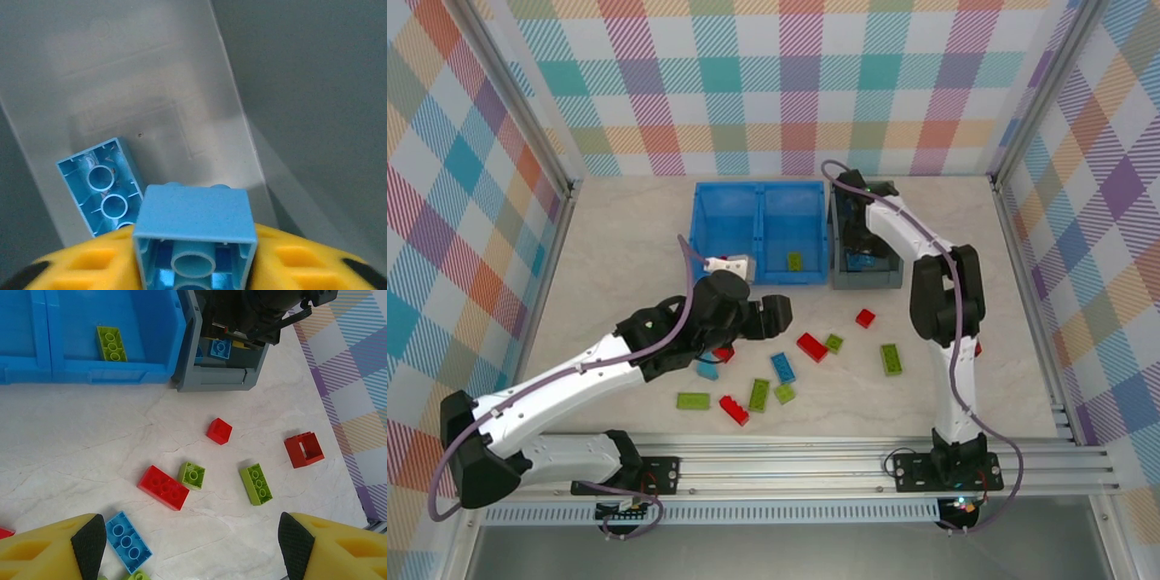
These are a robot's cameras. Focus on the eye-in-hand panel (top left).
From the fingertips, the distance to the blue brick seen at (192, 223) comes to 1.2 in.
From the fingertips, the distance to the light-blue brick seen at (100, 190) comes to 2.2 in.
